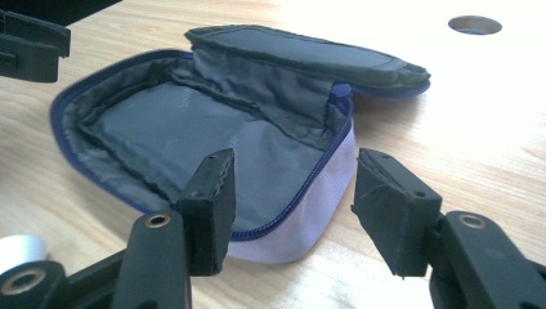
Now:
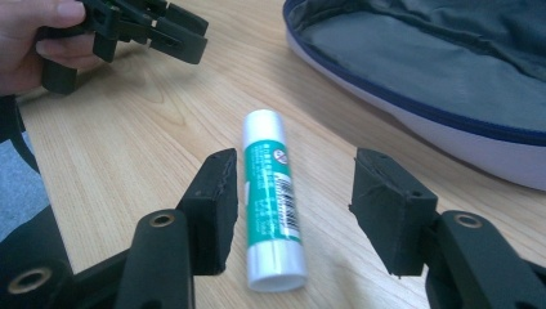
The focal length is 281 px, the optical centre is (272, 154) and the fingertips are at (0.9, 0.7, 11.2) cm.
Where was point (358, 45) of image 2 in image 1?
[153, 123]
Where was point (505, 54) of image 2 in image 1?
[270, 118]
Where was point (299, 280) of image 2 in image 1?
out of view
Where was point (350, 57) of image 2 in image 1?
[142, 138]
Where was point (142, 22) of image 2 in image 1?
out of view
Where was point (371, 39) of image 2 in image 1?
[167, 113]
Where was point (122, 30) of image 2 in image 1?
out of view
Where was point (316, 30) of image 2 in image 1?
[113, 112]
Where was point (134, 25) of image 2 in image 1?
out of view
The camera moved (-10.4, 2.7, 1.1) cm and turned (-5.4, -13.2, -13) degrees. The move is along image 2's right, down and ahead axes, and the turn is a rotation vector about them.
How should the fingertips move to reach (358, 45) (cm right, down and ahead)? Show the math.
Match in image 1: (153, 123)
Lens distortion: small
Without the rotation = (153, 123) rotated by (5.4, 13.2, 13) degrees = (234, 81)
Parallax in x = 234 - 358 = -124 px
Pixels from centre = 234 - 272 = -38 px
Depth = (focal length * move right - pixels from centre * move ahead) / parallax = (281 * (-10.4) - (-38) * 1.1) / (-124) = (-2922.4 - (-41.8)) / (-124) = -2880.6 / (-124) = 23.2 cm
Right of the camera = (x - centre x) * depth / focal length = (358 - 272) * 23.2 / 281 = 7.1 cm
Down from the camera = (y - centre y) * depth / focal length = (45 - 154) * 23.2 / 281 = -9.0 cm
From the fingertips = (right, down, depth) - fingertips = (7.1, -9.0, 23.2) - (0.9, 0.7, 11.2) = (6.2, -9.7, 12.0) cm
If I closed now, would that point be between the fingertips? no
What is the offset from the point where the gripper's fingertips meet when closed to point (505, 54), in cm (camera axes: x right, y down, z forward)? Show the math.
Match in image 1: (270, 118)
Lens distortion: small
Without the rotation = (270, 118) rotated by (5.4, 13.2, 13) degrees = (348, 97)
Parallax in x = 348 - 505 = -157 px
Pixels from centre = 348 - 272 = 76 px
Depth = (focal length * move right - pixels from centre * move ahead) / parallax = (281 * (-10.4) - 76 * 1.1) / (-157) = (-2922.4 - 83.6) / (-157) = -3006 / (-157) = 19.1 cm
Right of the camera ~ 16.0 cm
Down from the camera ~ -6.8 cm
From the fingertips = (right, down, depth) - fingertips = (16.0, -6.8, 19.1) - (0.9, 0.7, 11.2) = (15.1, -7.5, 7.9) cm
If I closed now, would that point be between the fingertips? no
